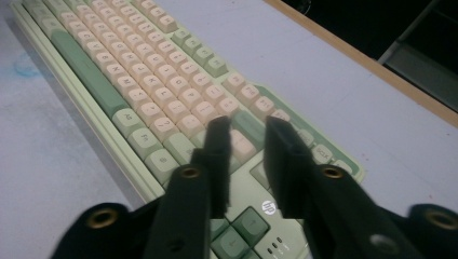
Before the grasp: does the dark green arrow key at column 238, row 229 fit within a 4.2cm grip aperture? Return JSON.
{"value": true}

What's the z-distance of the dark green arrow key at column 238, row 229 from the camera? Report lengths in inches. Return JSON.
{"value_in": 5.9}

